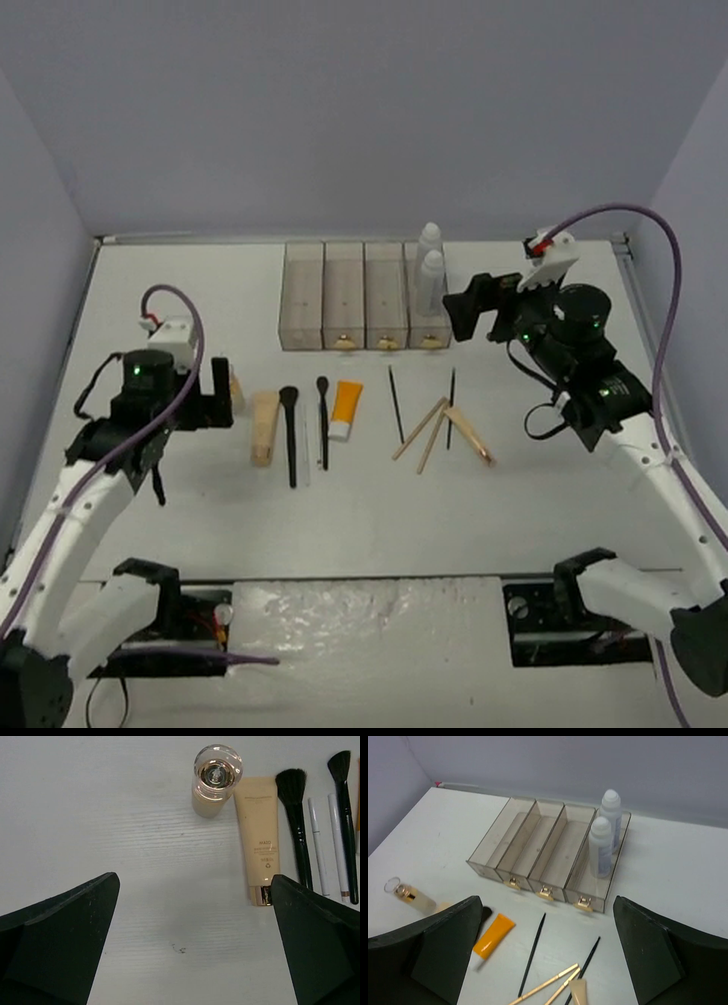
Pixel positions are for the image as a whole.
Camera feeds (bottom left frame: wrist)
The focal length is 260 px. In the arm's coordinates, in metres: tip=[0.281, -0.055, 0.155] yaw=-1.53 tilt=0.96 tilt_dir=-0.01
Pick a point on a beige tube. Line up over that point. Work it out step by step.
Beige tube: pixel (258, 836)
Where the gripper would land: (189, 874)
Offset right in the image ≈ 0.072 m
Offset up in the image ≈ 0.040 m
Image right, in the arm's axes = (cos(yaw), sin(yaw)) = (cos(-1.53), sin(-1.53)) = (0.041, -0.999)
Image up, in the arm's axes = (-sin(yaw), cos(yaw)) = (0.999, 0.041)
Move = offset right × image right + offset up × image up = 0.072 × (0.041, -0.999) + 0.040 × (0.999, 0.041) = (0.043, -0.070) m
Goal = tip + move = (0.281, -0.055) + (0.043, -0.070) = (0.324, -0.125) m
Length of the move = √(0.043² + (-0.070)²) = 0.082 m
Lined up before moving (within 0.02 m)? 0.082 ≥ 0.02, so no
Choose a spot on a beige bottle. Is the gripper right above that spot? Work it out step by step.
Beige bottle: pixel (212, 779)
Where the gripper would land: (189, 874)
Offset right in the image ≈ 0.015 m
Offset up in the image ≈ 0.072 m
Image right, in the arm's axes = (cos(yaw), sin(yaw)) = (cos(-1.53), sin(-1.53)) = (0.041, -0.999)
Image up, in the arm's axes = (-sin(yaw), cos(yaw)) = (0.999, 0.041)
Move = offset right × image right + offset up × image up = 0.015 × (0.041, -0.999) + 0.072 × (0.999, 0.041) = (0.073, -0.012) m
Goal = tip + move = (0.281, -0.055) + (0.073, -0.012) = (0.354, -0.067) m
Length of the move = √(0.073² + (-0.012)²) = 0.074 m
Lined up (within 0.02 m)? 0.074 ≥ 0.02, so no
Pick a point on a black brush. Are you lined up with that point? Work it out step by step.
Black brush: pixel (294, 819)
Where the gripper would land: (189, 874)
Offset right in the image ≈ 0.118 m
Offset up in the image ≈ 0.062 m
Image right, in the arm's axes = (cos(yaw), sin(yaw)) = (cos(-1.53), sin(-1.53)) = (0.041, -0.999)
Image up, in the arm's axes = (-sin(yaw), cos(yaw)) = (0.999, 0.041)
Move = offset right × image right + offset up × image up = 0.118 × (0.041, -0.999) + 0.062 × (0.999, 0.041) = (0.067, -0.115) m
Goal = tip + move = (0.281, -0.055) + (0.067, -0.115) = (0.348, -0.170) m
Length of the move = √(0.067² + (-0.115)²) = 0.133 m
Lined up (within 0.02 m)? 0.133 ≥ 0.02, so no
